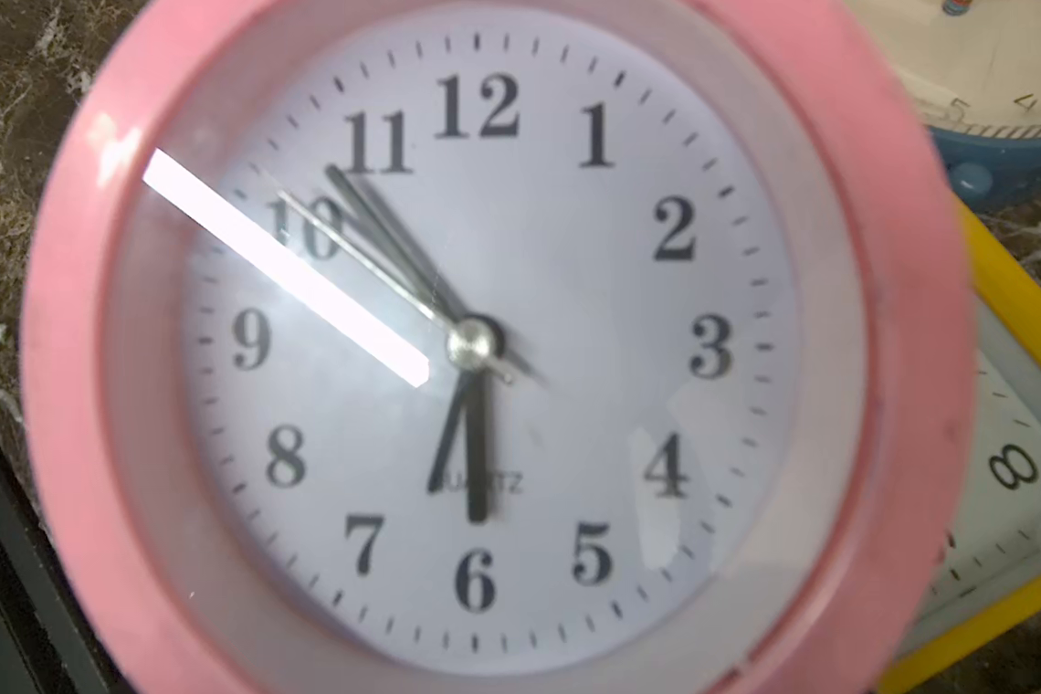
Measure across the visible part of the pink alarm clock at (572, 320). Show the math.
Actual size ≈ 10.2 cm
Opposite edges: (25, 320), (971, 320)
Apparent size = 971 − 25 = 946 px
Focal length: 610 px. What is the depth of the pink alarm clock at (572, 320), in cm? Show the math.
Distance from the camera = focal length × actual size ÷ apparent size = 610 × 10.2 ÷ 946 = 6.6 cm
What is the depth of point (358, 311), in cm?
7.3
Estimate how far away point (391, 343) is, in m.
0.07
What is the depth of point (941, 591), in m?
0.15
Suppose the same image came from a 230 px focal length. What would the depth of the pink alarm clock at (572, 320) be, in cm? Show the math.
Distance from the camera = focal length × actual size ÷ apparent size = 230 × 10.2 ÷ 946 = 2.5 cm
